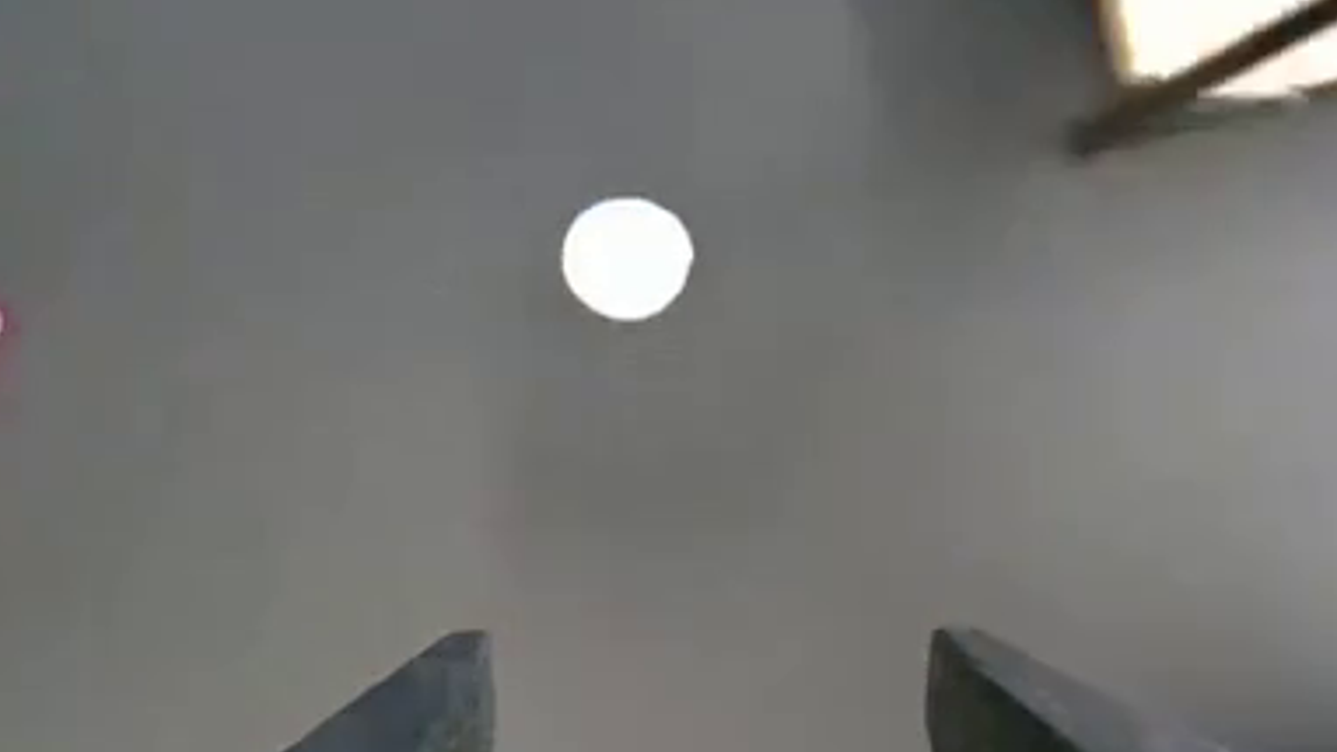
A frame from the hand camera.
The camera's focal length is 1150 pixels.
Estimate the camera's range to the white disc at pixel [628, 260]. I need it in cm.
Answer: I'd estimate 32.4 cm.
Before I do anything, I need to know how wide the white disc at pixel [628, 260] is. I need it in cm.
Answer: roughly 3.6 cm
